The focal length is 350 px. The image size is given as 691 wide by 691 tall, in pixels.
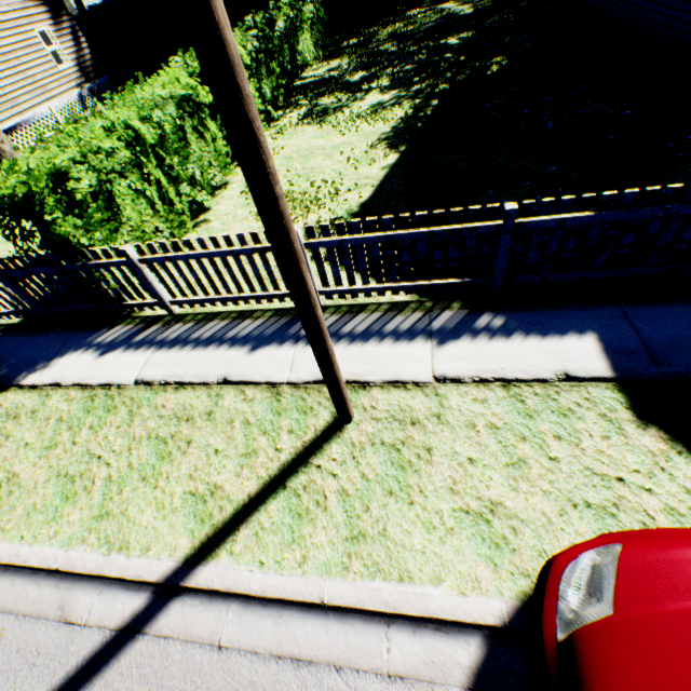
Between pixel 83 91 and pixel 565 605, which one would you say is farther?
pixel 83 91

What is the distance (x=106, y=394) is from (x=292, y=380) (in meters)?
2.63

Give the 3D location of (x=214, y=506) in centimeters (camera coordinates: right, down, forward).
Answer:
(-130, 160, 342)

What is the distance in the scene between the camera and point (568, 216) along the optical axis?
380 cm

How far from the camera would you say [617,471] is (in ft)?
9.81

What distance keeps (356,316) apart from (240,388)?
71.5 inches

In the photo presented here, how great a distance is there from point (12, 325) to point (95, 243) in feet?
9.06

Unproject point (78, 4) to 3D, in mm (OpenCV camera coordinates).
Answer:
(-25668, -32721, 33188)

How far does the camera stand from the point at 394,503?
10.3ft

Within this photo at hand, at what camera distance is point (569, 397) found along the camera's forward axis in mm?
3496

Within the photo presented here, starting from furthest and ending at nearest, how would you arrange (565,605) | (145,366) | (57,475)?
(145,366) > (57,475) > (565,605)

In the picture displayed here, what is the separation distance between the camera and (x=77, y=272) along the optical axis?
5.35 m

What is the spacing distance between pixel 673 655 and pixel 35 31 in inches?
1091

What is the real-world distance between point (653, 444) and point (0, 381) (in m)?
8.34

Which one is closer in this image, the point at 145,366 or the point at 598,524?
the point at 598,524

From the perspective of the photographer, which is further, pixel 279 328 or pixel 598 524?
pixel 279 328

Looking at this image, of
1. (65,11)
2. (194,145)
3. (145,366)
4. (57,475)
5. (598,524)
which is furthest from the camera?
(65,11)

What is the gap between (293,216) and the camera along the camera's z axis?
286 inches

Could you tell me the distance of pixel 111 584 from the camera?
3.24 metres

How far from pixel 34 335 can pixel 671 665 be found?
27.2 ft

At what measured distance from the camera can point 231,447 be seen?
3.82m

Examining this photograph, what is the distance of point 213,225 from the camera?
766cm

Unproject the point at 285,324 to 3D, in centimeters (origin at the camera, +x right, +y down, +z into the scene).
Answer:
(-86, -30, 498)
